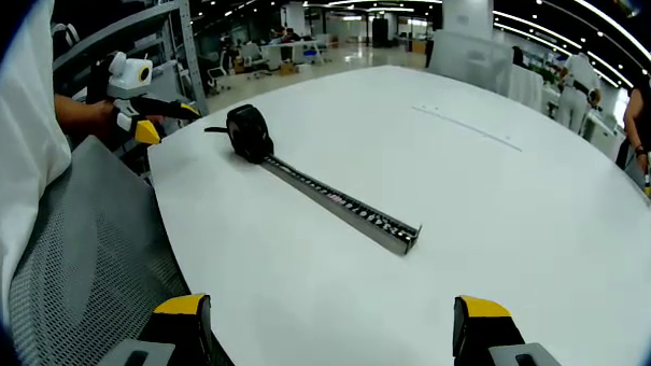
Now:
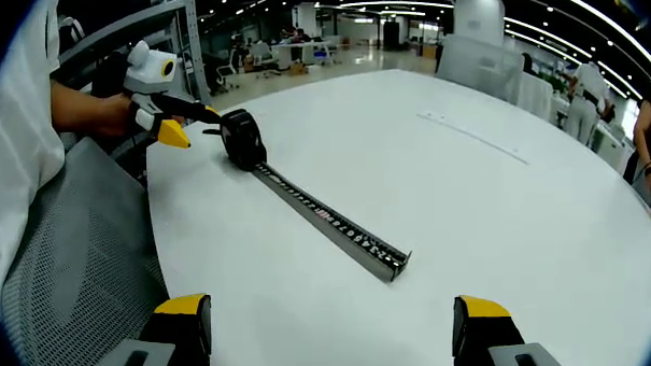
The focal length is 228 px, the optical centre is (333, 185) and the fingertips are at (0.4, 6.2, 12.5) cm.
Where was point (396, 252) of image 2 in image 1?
[407, 228]
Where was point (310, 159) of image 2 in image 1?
[315, 151]
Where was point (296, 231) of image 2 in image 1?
[306, 218]
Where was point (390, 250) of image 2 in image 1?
[401, 226]
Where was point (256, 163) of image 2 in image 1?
[264, 155]
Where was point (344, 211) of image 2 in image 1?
[354, 195]
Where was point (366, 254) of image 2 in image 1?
[379, 231]
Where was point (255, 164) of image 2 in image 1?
[263, 156]
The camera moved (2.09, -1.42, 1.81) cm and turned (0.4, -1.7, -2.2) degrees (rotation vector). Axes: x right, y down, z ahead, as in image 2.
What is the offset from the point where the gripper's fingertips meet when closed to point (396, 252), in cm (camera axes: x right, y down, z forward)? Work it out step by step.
Same point in image 1: (407, 228)
Lens distortion: too large to triangulate
Depth by eye ≈ 19.8 cm
Right of the camera ≈ 5.8 cm
Down from the camera ≈ 6.2 cm
Offset = (right, down, depth) - fingertips = (5.8, 6.2, 19.8) - (0.4, 6.2, 12.5) = (5.4, 0.0, 7.3) cm
Would the fingertips close on that exact spot? no
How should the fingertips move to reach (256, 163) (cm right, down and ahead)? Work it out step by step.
Same point in image 1: (264, 155)
Lens distortion: small
With the camera's turn undone = (264, 155) rotated by (-0.4, 1.7, 2.2) degrees = (273, 154)
Shift in x = 273 - 256 = 17 px
Pixels from centre = 273 - 333 = -60 px
Depth = (focal length × move right - pixels from centre × move ahead) / shift = (228 × 2.09 - (-60) × 1.81) / 17 = (476.52 - (-108.6)) / 17 = 585.12 / 17 = 34.4 cm
Right of the camera ≈ -12.2 cm
Down from the camera ≈ -3.5 cm
Offset = (right, down, depth) - fingertips = (-12.2, -3.5, 34.4) - (0.4, 6.2, 12.5) = (-12.6, -9.7, 21.9) cm
Would the fingertips close on that exact spot? no
